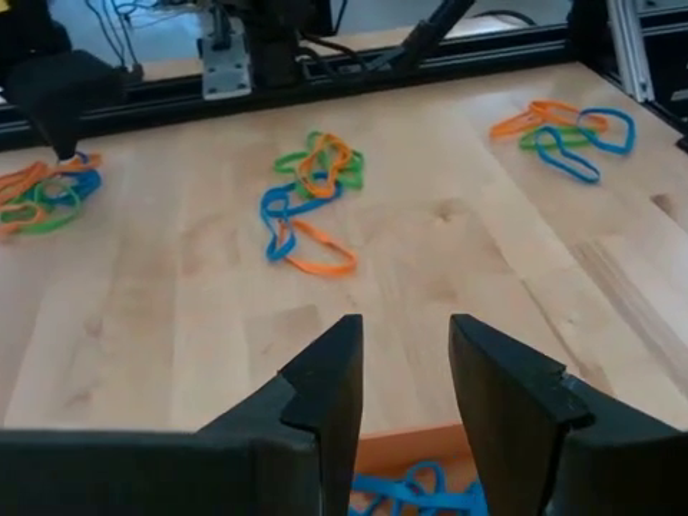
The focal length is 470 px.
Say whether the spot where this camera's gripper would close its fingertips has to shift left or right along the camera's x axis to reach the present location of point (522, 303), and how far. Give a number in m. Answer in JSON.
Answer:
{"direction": "right", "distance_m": 0.103}

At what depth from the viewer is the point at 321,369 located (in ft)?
0.248

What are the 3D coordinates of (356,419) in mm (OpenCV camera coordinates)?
(2, 31, 89)

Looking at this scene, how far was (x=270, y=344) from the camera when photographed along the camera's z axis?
29.4 cm

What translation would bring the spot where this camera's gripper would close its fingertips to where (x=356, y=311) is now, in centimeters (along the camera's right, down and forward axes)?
(-0.7, 1.5, 19.8)

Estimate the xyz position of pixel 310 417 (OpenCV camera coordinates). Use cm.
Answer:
(-0.4, 2.1, 6.0)

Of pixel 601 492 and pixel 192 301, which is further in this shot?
pixel 192 301

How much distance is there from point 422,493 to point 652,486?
0.623ft

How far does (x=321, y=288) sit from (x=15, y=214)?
0.277 m

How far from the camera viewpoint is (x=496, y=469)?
0.078 meters

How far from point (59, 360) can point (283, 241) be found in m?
0.165

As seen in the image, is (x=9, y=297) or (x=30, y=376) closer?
(x=30, y=376)

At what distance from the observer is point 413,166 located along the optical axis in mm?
417

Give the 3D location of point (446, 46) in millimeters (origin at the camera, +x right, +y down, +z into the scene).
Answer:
(121, -250, 543)

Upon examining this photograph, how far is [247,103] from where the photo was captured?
0.502 meters

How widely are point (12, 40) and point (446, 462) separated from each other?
0.386 metres

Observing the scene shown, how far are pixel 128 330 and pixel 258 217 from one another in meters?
0.131

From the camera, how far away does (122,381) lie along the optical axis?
283mm

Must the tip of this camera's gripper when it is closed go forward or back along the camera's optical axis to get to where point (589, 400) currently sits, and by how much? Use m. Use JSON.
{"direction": "back", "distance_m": 0.044}

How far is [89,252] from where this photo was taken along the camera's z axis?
14.44 inches

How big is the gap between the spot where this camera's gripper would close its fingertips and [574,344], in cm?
21.1

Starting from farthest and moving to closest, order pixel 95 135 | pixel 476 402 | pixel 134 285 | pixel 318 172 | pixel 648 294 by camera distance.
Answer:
pixel 95 135
pixel 318 172
pixel 134 285
pixel 648 294
pixel 476 402

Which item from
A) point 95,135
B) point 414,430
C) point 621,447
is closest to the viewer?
point 621,447

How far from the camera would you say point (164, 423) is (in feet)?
0.859

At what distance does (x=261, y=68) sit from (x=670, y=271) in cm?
42.0

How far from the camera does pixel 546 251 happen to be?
0.331 metres

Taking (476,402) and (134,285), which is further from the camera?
(134,285)
